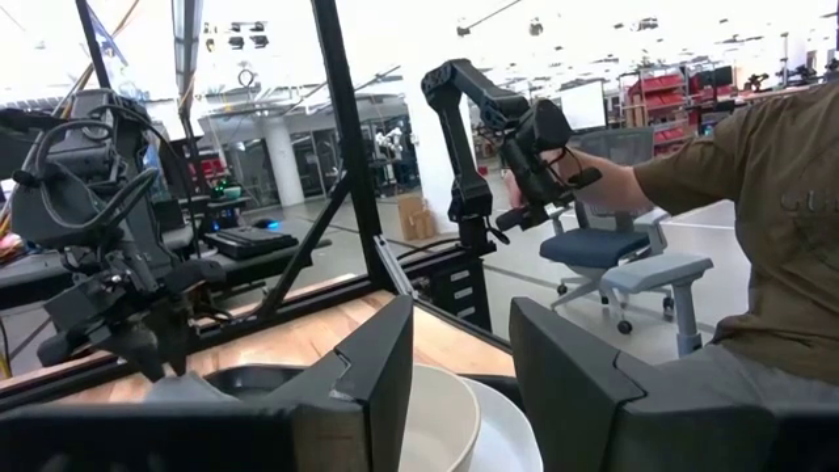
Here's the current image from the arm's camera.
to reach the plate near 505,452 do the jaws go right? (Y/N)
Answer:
Y.
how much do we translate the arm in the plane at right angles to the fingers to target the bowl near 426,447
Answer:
Left by 8 millimeters, then down by 233 millimeters.
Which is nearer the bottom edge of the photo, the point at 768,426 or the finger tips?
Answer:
The point at 768,426.
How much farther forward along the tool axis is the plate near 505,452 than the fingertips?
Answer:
170 millimeters.
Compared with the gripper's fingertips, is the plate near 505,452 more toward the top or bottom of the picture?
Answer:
Bottom.
